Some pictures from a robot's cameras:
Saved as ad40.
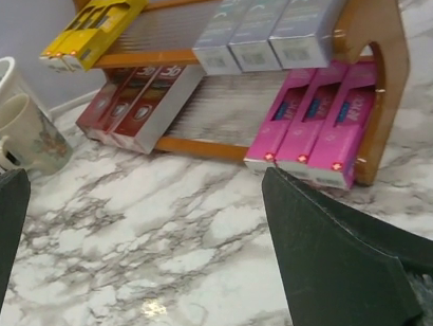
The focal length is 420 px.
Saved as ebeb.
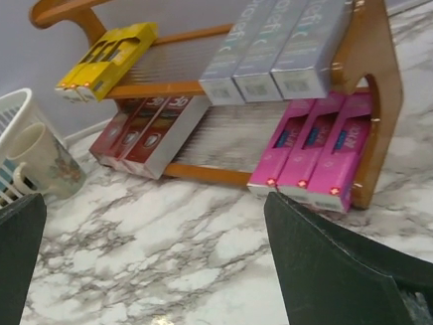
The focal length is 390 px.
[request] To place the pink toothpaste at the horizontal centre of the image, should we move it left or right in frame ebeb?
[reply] Left
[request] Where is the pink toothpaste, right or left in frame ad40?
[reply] Right
